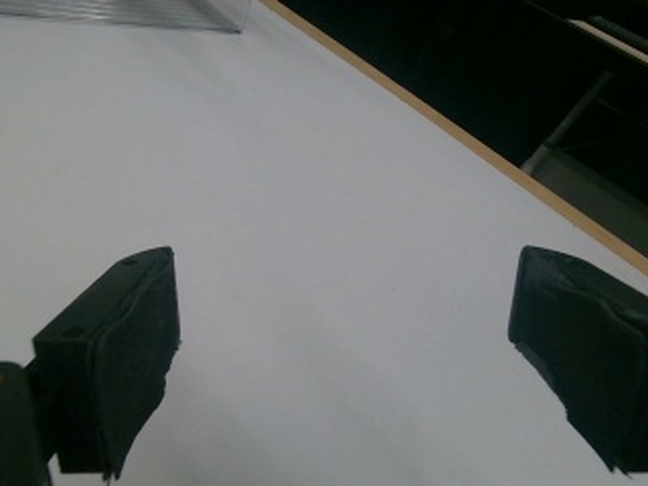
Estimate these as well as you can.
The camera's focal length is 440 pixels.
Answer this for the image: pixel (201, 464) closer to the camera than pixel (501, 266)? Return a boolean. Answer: true
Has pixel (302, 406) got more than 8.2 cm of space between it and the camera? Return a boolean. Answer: true
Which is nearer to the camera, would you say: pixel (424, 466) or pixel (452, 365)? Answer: pixel (424, 466)
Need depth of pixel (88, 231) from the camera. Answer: ~18.5 cm
